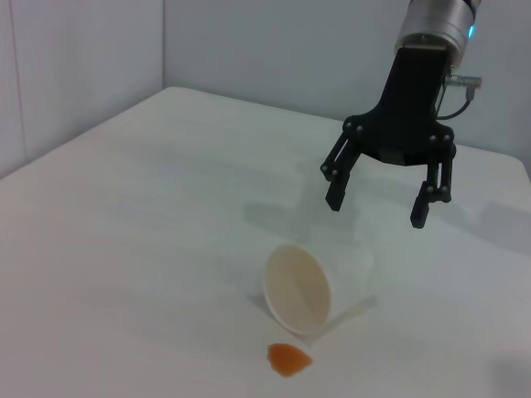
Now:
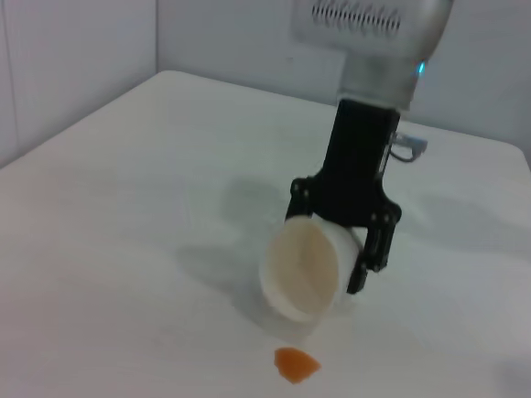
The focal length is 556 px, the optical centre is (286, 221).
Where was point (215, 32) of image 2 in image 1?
[220, 49]
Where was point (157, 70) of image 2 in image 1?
[163, 87]
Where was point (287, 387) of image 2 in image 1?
[277, 380]
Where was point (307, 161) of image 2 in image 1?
[307, 171]
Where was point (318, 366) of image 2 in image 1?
[310, 361]
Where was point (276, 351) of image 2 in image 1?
[270, 347]
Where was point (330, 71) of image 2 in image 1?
[332, 86]
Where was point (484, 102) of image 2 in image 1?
[484, 115]
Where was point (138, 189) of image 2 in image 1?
[140, 195]
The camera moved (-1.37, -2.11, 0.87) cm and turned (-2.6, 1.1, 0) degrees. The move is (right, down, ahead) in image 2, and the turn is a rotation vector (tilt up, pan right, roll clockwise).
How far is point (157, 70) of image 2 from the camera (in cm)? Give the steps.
In image 1: (163, 87)
Lens distortion: small
Without the rotation = (163, 87) rotated by (2.6, -1.1, 0) degrees = (150, 59)
Disparity in y = 59 - 70 = -11 px
Pixels from centre = 59 - 221 = -162 px
Depth = (focal length * move down - pixels from centre * move ahead) / disparity = (556 * (-2.11) - (-162) * 0.87) / (-11) = (-1173.16 - (-140.94)) / (-11) = -1032.22 / (-11) = 93.8 cm
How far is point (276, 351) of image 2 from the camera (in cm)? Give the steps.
In image 1: (270, 347)
Lens distortion: small
Without the rotation = (270, 347) rotated by (2.6, -1.1, 0) degrees = (260, 321)
Disparity in y = 321 - 351 = -30 px
Pixels from centre = 321 - 221 = 100 px
Depth = (focal length * move down - pixels from centre * move ahead) / disparity = (556 * (-2.11) - 100 * 0.87) / (-30) = (-1173.16 - 87) / (-30) = -1260.16 / (-30) = 42.0 cm
